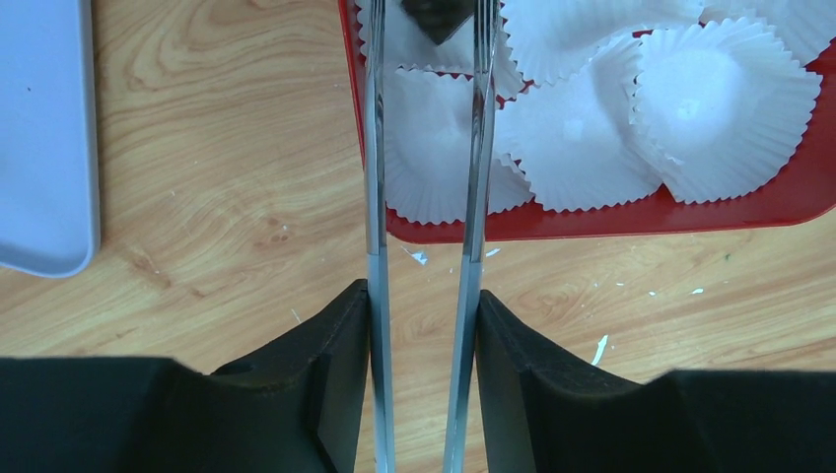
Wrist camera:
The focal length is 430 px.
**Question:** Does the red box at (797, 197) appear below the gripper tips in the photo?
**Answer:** no

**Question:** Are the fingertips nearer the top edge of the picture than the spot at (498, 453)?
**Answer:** yes

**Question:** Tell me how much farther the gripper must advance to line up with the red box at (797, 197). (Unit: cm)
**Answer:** 4.5

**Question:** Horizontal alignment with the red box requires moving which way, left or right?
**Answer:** right

